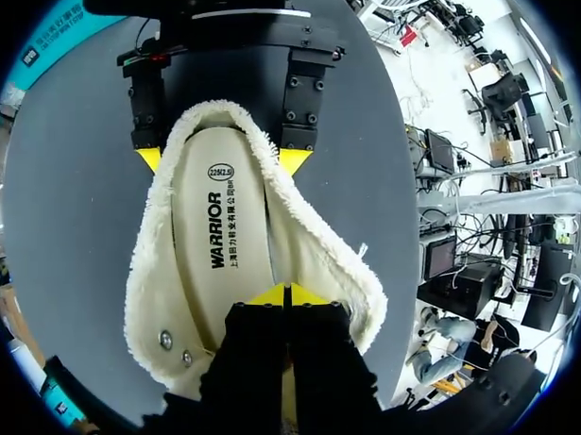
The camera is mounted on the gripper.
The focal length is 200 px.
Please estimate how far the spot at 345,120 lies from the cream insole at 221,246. ~0.153 metres.
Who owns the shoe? The photo can't tell me who owns it.
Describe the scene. A pale, fuzzy-edged shoe with a printed insole lies on a dark grey tabletop, with black grippers with yellow tips at its top and bottom. To the right is a cluttered workspace with monitors, cables, a dark office chair and a seated person in jeans.
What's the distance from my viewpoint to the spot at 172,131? ~0.092 metres.
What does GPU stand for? Graphics processing unit.
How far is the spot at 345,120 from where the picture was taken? ~0.167 metres.
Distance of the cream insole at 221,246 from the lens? ~0.121 metres.
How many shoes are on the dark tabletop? Just one.
